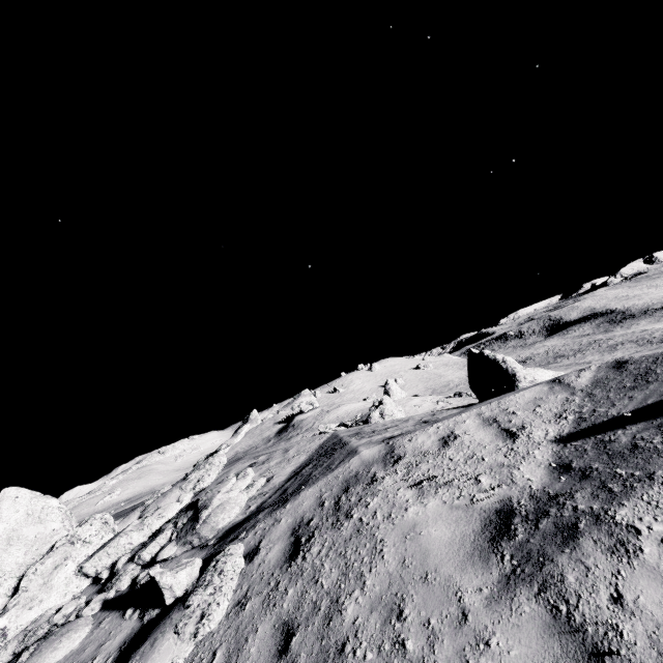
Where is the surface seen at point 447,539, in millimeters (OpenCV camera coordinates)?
(1386, 2492, 3977)

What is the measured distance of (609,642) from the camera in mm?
2436

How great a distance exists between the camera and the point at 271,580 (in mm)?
4852

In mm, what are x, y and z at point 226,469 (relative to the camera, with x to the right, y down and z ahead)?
(-3846, 5058, 12125)

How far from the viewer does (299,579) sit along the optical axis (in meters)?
4.57

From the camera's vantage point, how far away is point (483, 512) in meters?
4.23

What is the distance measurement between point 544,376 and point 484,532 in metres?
9.04

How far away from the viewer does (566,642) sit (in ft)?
8.37

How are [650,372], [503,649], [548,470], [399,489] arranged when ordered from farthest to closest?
[650,372]
[399,489]
[548,470]
[503,649]

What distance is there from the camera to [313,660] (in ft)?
11.3

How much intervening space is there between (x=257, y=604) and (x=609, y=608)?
4.08 m

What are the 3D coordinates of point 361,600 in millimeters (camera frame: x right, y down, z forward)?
(337, 3071, 3787)

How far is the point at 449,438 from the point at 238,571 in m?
4.28

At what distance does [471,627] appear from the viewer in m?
2.96

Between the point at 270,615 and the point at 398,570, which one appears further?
the point at 270,615

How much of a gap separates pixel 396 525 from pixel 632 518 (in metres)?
2.57

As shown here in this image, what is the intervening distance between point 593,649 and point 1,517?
13700mm

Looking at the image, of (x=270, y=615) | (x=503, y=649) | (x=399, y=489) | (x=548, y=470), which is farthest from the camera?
(x=399, y=489)

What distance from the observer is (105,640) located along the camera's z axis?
552 centimetres

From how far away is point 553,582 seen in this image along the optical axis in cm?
297

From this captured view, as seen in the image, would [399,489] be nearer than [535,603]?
No

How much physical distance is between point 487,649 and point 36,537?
12300mm

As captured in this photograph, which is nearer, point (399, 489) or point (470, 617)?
point (470, 617)
